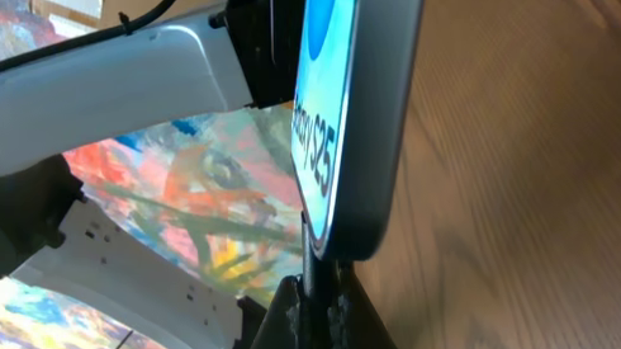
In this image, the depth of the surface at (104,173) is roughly 104.8 centimetres.
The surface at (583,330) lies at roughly 26.0 centimetres from the camera.
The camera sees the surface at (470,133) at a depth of 41.5 centimetres.
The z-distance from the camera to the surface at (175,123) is 94.5 centimetres.
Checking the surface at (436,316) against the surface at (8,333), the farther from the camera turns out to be the surface at (8,333).
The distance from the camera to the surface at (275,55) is 21.5 centimetres.
